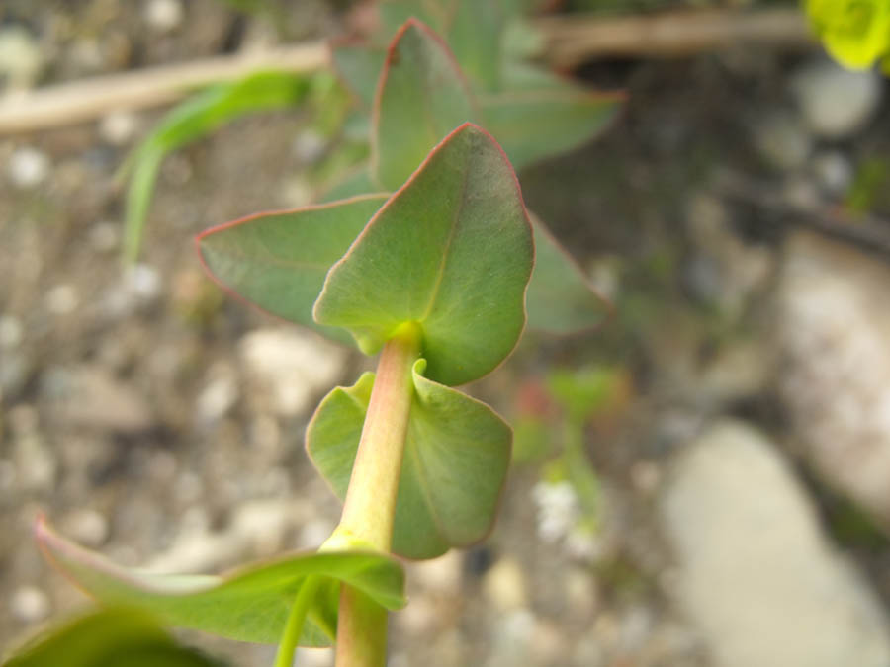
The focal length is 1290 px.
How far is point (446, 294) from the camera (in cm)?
8.2
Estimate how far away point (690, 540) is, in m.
0.15
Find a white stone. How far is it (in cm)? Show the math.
Pixel: (292, 366)
Edges: (238, 347), (336, 380)
Span in pixels = √((336 - 238)² + (380 - 347)²) = 103 px
Real span ≈ 1.2 cm
Distance from the camera = focal length · real span / span in pixels = 1290 · 1.2 / 103 = 15.0 cm
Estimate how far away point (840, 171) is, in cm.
15.2
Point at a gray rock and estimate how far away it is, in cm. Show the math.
Pixel: (97, 400)
Edges: (44, 380), (153, 421)
Span in pixels = √((153 - 44)² + (421 - 380)²) = 116 px
Real span ≈ 1.4 cm
Distance from the camera = focal length · real span / span in pixels = 1290 · 1.4 / 116 = 15.6 cm
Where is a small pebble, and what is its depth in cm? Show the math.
Pixel: (836, 99)
Edges: (791, 88), (877, 108)
Span in pixels = √((877 - 791)² + (108 - 88)²) = 88 px
Real span ≈ 1.0 cm
Distance from the camera = focal length · real span / span in pixels = 1290 · 1.0 / 88 = 14.7 cm
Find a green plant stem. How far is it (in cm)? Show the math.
Pixel: (383, 444)
Edges: (365, 542), (404, 325)
Span in pixels = √((404 - 365)² + (542 - 325)²) = 220 px
Real span ≈ 1.3 cm
Distance from the camera = focal length · real span / span in pixels = 1290 · 1.3 / 220 = 7.6 cm
